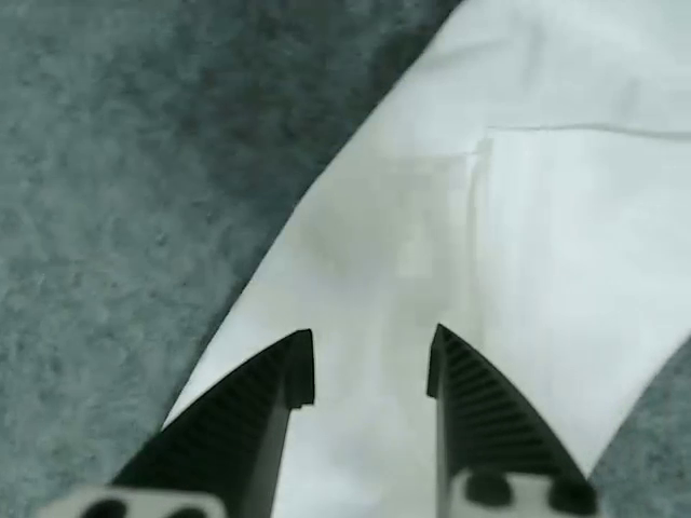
* **3D distance between the spot at [549, 177] and the spot at [52, 428]:** 0.214 metres
* **range to the spot at [195, 420]:** 0.095 metres
* **farther one between the spot at [52, 428] and the spot at [428, 271]:** the spot at [52, 428]
